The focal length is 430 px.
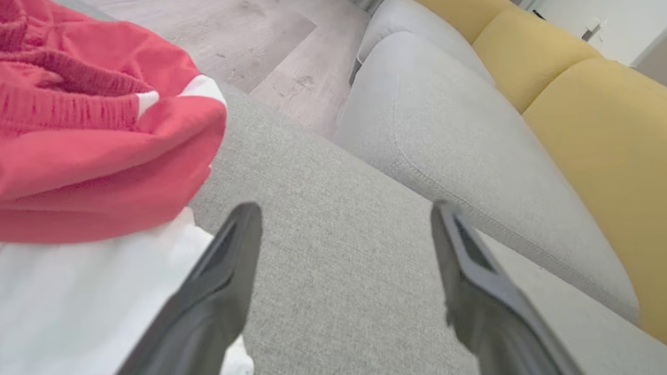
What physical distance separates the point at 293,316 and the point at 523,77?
1.782 metres

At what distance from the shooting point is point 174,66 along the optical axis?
24.8 centimetres

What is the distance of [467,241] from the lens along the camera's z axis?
93 millimetres

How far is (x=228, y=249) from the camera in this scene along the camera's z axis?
87 millimetres

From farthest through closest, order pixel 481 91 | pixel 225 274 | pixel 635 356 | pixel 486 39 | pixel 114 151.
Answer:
pixel 486 39 → pixel 481 91 → pixel 635 356 → pixel 114 151 → pixel 225 274

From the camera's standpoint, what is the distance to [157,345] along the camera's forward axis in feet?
0.226

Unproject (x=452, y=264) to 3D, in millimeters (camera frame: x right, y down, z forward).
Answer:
(25, 16, 91)

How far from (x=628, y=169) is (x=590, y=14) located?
1627 mm

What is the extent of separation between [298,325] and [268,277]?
0.104 ft

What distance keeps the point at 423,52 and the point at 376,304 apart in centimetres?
112.3

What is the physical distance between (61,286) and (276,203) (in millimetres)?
152

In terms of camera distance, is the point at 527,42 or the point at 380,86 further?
the point at 527,42

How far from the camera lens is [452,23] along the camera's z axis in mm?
2626

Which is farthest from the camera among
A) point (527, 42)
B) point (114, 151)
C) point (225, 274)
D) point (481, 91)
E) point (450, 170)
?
point (527, 42)

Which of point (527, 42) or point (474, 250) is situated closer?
point (474, 250)

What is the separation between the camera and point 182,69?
0.789ft

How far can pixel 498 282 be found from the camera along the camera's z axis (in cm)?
8.1

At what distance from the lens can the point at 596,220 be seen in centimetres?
99.0

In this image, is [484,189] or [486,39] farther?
[486,39]

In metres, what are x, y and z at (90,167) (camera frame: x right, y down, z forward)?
(-0.080, -0.006, 0.144)

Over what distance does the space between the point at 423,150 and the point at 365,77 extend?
627 millimetres

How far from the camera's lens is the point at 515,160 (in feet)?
2.742

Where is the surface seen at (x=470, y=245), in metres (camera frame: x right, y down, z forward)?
(0.029, 0.012, 0.092)
